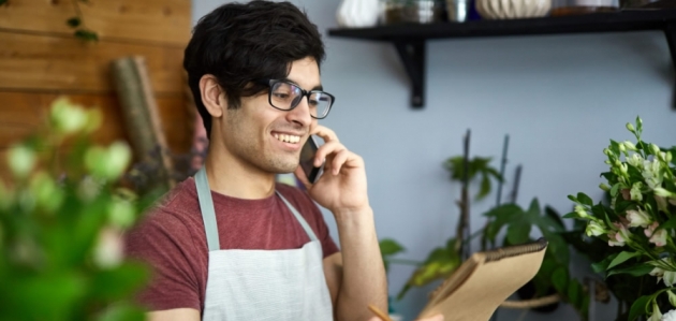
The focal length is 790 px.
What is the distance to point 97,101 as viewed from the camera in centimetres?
241

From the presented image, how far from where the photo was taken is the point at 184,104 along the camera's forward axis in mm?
2711

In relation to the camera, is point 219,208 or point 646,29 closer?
point 219,208

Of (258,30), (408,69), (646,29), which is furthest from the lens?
(408,69)

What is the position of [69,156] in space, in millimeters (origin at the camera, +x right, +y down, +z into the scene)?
(-146, -2, 430)

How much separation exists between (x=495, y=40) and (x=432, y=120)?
28cm

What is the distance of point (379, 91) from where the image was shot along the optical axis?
2311 millimetres

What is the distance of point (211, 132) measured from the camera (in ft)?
5.19

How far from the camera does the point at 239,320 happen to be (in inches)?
56.7

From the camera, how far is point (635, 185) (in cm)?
118

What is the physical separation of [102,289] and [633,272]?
1007mm

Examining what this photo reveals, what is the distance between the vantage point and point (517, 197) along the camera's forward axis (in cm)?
206

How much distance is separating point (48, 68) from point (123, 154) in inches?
78.0

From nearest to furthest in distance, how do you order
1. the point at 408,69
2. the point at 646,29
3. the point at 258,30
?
the point at 258,30 → the point at 646,29 → the point at 408,69

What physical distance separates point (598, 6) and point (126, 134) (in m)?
1.50

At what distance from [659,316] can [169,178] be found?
1421 mm

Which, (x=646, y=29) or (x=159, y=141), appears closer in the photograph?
(x=646, y=29)

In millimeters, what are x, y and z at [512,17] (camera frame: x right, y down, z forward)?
(391, -320, 1776)

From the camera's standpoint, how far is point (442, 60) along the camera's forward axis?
2.18 metres

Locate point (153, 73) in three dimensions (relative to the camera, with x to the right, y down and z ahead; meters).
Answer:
(-0.60, -0.29, 2.60)

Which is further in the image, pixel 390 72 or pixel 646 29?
pixel 390 72

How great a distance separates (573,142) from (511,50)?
0.29m

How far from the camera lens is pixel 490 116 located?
2.08 meters
